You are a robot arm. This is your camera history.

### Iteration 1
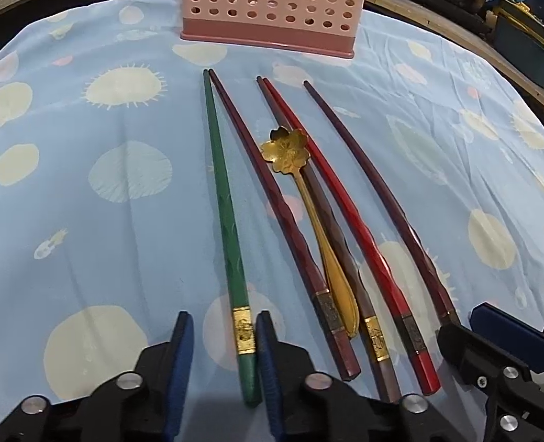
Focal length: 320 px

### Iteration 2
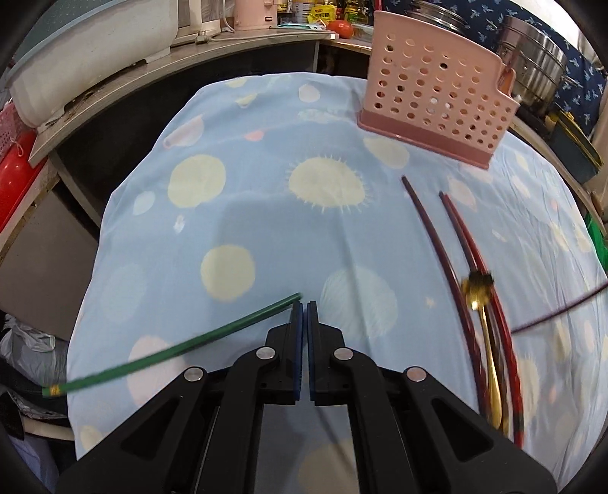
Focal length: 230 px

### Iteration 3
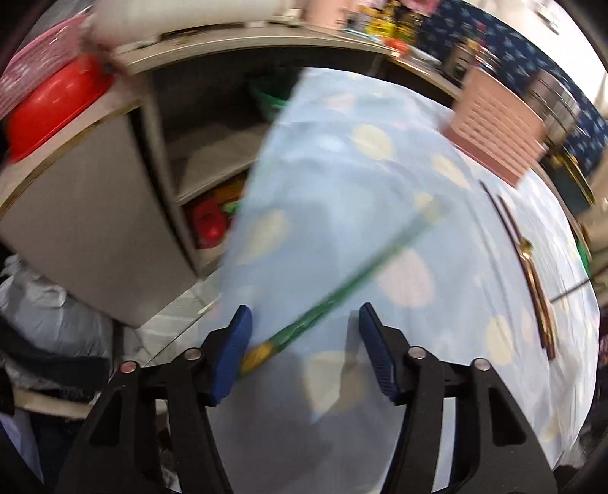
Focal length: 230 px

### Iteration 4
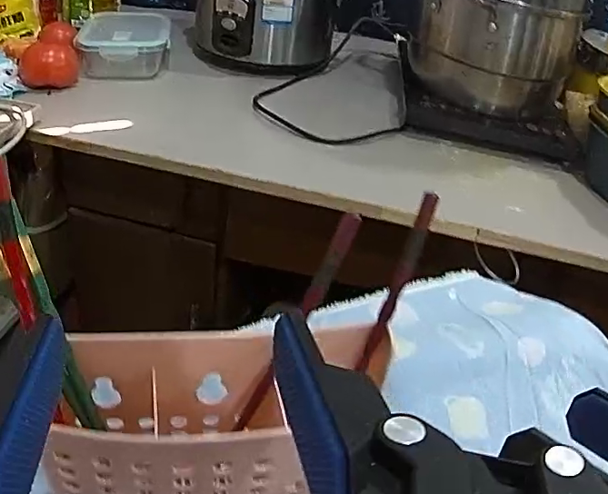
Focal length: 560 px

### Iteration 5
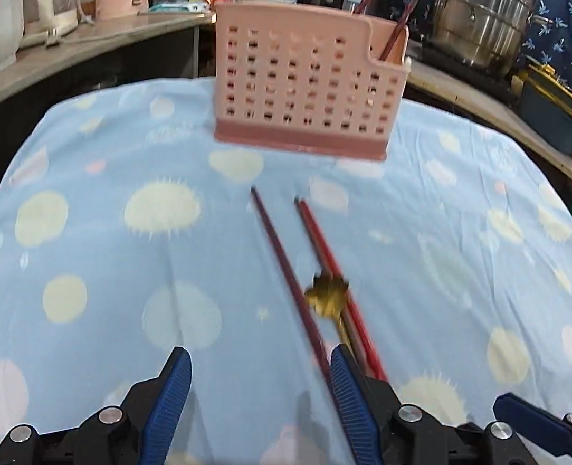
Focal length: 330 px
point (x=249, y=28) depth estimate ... 9.7 inches
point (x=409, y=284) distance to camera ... 8.8 inches
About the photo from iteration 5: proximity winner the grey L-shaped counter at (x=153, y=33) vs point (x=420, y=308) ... Point (x=420, y=308)
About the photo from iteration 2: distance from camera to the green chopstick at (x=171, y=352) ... 4.2 inches
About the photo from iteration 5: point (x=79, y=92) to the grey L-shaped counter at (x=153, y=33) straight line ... 9.2 inches
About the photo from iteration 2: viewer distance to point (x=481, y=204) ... 7.3 inches
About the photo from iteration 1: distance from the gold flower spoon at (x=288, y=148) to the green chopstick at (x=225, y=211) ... 2.2 inches
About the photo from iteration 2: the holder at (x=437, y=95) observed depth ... 7.0 inches
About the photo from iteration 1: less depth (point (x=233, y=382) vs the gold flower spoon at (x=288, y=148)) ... Point (x=233, y=382)
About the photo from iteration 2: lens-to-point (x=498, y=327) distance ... 4.8 inches
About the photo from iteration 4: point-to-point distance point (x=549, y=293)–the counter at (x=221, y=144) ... 20.3 inches
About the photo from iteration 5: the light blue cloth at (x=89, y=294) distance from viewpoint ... 7.0 inches
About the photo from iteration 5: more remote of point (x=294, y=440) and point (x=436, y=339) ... Point (x=436, y=339)
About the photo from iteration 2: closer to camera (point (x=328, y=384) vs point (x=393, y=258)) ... Point (x=328, y=384)
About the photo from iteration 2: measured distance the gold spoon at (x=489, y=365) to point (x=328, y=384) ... 5.2 inches
